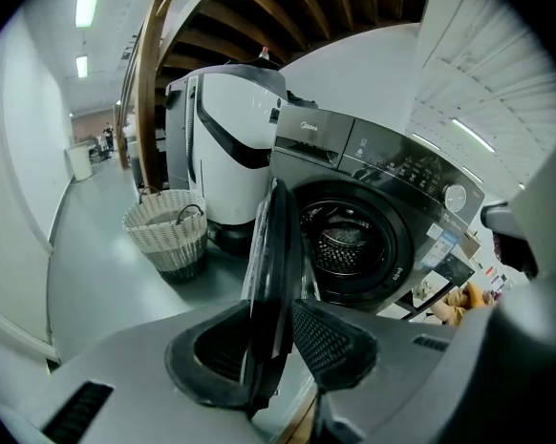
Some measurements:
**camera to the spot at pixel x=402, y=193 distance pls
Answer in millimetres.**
275

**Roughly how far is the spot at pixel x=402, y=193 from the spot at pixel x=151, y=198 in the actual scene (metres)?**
1.063

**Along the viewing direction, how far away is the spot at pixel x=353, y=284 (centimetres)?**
46.2

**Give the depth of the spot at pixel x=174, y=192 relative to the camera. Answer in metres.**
0.739

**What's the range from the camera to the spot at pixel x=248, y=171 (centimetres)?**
69.1

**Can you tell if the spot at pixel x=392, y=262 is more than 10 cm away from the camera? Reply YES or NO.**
YES.

